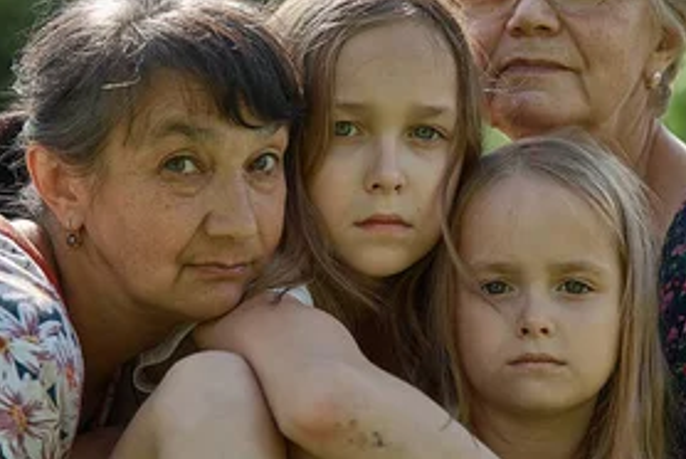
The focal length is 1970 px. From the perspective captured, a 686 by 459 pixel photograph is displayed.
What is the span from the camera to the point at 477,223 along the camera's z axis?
311cm

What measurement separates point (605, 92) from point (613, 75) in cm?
3

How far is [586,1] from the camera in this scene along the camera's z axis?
11.0ft

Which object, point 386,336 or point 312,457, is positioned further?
point 386,336

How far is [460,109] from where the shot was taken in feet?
10.4

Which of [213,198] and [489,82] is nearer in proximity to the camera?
[213,198]

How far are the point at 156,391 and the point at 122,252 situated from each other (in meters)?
0.27

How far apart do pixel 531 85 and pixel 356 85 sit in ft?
1.42

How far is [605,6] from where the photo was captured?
335 centimetres

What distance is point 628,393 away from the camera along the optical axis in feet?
10.0

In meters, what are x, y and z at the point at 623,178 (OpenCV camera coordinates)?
(0.45, -0.08, 3.15)

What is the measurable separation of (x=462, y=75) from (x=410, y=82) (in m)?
0.12

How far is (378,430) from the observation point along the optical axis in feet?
8.74

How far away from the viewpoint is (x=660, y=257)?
3204 mm

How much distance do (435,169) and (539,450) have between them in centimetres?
48

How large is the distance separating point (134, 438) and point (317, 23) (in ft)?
2.61

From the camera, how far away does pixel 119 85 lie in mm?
2846

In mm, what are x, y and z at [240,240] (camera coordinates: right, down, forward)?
(-151, 17, 2913)

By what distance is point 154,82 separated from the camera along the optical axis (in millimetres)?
2840

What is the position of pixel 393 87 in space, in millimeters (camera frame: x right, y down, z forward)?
(79, -222, 3081)
